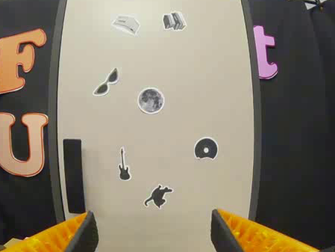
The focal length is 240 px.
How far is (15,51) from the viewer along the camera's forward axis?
0.846 meters

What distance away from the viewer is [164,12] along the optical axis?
394 mm

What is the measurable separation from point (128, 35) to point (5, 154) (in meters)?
0.844

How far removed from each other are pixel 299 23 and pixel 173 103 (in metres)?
1.105

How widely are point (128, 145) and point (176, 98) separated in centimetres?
11.8

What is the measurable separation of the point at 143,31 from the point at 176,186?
0.308m

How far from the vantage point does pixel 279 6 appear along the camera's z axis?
1.070m

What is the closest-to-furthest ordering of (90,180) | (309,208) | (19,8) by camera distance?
(90,180)
(19,8)
(309,208)

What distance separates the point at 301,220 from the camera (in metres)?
1.063

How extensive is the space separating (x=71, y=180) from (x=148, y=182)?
125 mm

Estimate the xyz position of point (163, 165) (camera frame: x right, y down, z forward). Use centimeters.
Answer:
(-0.6, 7.5, 40.1)

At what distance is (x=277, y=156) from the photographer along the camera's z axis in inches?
41.51

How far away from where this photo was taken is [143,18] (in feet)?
1.278

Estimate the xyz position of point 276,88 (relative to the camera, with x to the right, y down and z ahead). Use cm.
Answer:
(51.3, -19.3, 105.7)

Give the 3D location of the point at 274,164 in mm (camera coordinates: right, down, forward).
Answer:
(501, 211, 1053)

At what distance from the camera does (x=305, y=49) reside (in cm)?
104.5

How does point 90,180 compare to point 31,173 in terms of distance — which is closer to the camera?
point 90,180

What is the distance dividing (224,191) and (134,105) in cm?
23.4

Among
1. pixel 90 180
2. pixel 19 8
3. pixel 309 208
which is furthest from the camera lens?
pixel 309 208

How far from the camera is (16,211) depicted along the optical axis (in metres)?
0.882

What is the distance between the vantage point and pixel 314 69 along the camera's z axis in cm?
102.9

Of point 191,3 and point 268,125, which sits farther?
point 268,125

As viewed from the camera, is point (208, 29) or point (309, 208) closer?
point (208, 29)
